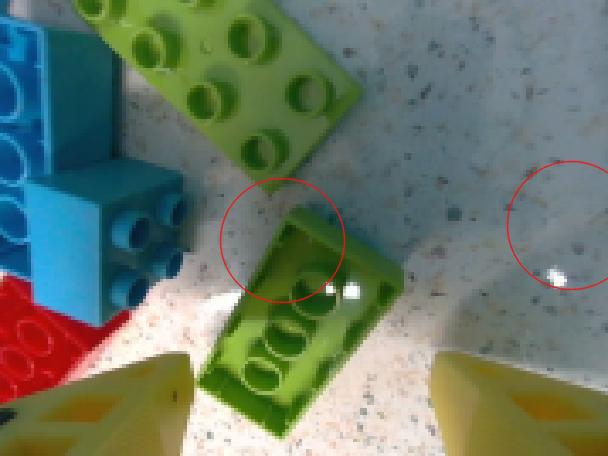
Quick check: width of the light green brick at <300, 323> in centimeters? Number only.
3.1

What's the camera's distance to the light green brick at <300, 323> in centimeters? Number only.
9.6

